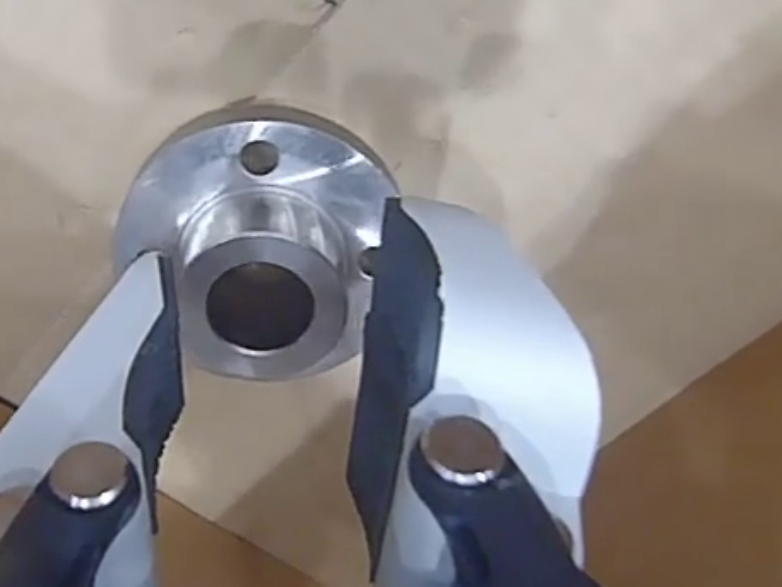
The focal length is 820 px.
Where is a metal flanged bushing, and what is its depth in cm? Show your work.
Position in the image: (266, 207)
Edges: (217, 372), (280, 106)
Size in the image = √((280 - 217)² + (372 - 106)²) = 273 px
Actual size ≈ 4.8 cm
Depth = focal length × actual size / size in the image = 820 × 4.8 / 273 = 14.4 cm
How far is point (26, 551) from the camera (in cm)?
8.0
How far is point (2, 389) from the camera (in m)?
0.18
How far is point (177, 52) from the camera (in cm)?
14.2
